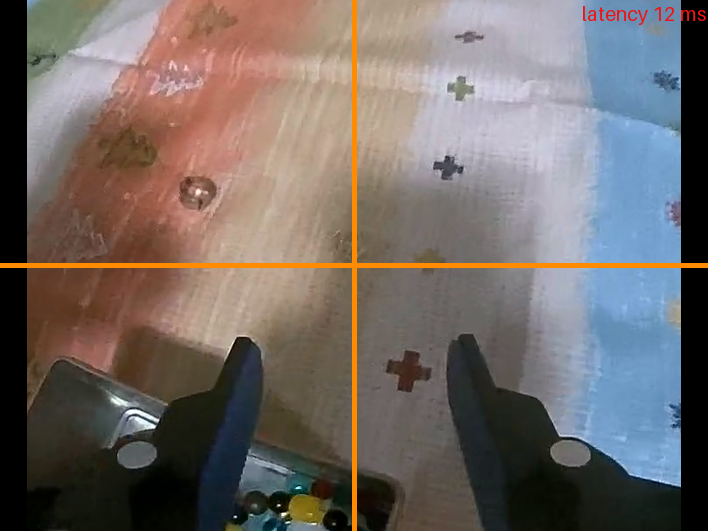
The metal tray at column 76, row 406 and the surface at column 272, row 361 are 9 centimetres apart.
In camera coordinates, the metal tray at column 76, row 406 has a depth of 20 centimetres.
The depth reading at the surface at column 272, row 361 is 25 centimetres.
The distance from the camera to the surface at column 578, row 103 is 30 centimetres.
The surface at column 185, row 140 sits 31 centimetres from the camera.
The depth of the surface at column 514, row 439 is 8 centimetres.
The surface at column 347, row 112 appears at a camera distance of 31 centimetres.
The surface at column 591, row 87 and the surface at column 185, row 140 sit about 26 centimetres from each other.
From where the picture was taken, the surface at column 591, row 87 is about 31 centimetres away.
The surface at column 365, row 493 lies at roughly 18 centimetres from the camera.
